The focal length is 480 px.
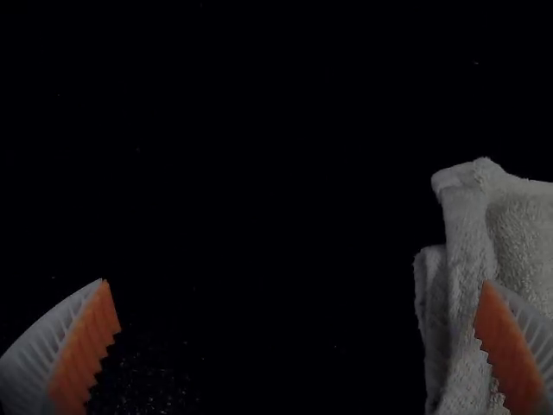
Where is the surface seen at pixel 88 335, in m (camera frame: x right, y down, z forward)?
(-0.049, 0.028, 0.097)

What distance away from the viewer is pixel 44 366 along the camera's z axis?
3.17 inches

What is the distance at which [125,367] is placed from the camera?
0.168 m

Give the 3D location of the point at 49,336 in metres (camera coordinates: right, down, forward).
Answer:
(-0.055, 0.026, 0.088)

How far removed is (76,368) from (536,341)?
101mm

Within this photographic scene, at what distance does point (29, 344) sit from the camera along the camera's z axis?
0.083 m

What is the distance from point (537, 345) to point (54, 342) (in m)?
0.105

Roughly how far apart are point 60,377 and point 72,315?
0.019 meters

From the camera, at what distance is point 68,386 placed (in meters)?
0.083

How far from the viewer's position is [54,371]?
0.265 feet

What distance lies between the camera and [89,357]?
0.096 metres

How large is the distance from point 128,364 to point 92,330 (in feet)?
0.257

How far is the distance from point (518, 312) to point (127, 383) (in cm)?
14.3

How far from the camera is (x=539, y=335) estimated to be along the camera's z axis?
0.294 feet

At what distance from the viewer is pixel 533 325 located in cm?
9.3

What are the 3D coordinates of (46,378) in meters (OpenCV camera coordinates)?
(-0.052, 0.033, 0.078)

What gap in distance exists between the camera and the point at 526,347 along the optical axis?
0.288 feet
